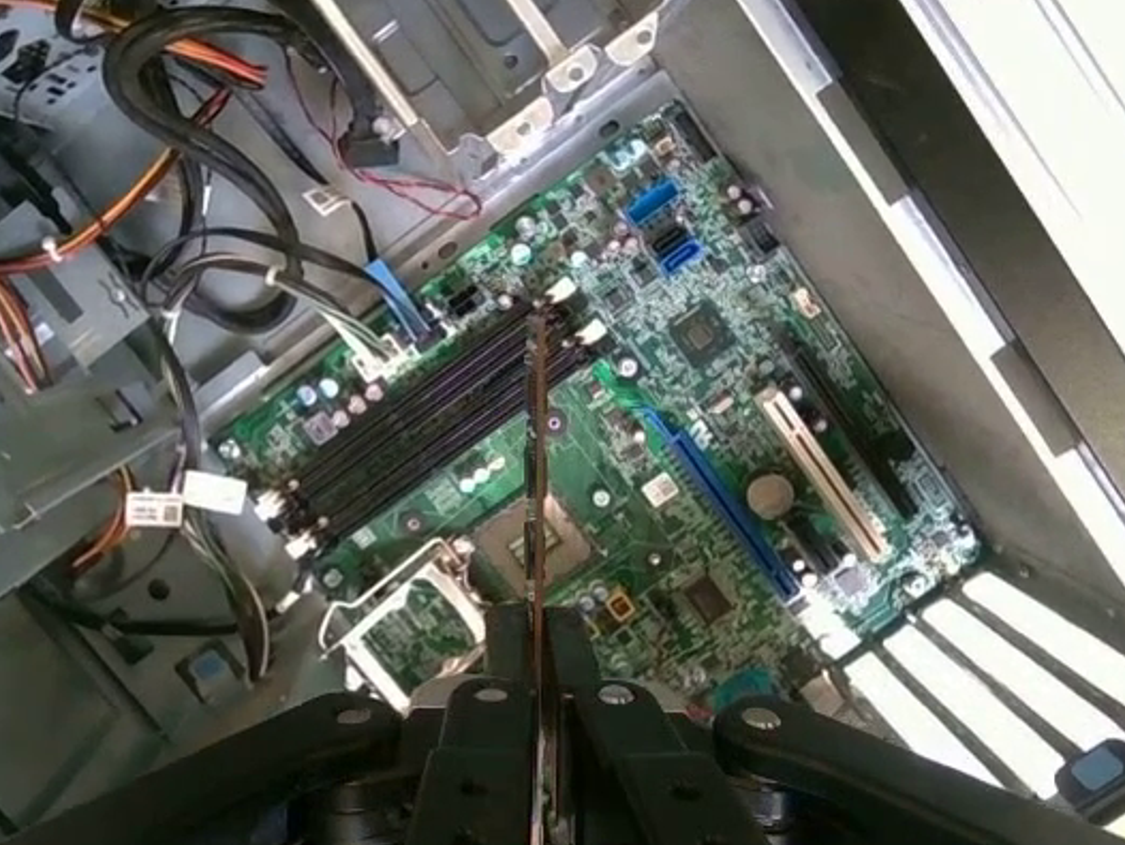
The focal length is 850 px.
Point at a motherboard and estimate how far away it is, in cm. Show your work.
Position in the image: (751, 514)
Opposite edges: (340, 647), (839, 325)
Span in pixels = √((839 − 340)² + (647 − 325)²) = 594 px
Actual span ≈ 24.8 cm
Distance = focal length × actual span / span in pixels = 850 × 24.8 / 594 = 35.5 cm
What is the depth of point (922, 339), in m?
0.295
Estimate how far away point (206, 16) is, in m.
0.242
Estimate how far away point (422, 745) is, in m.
0.108
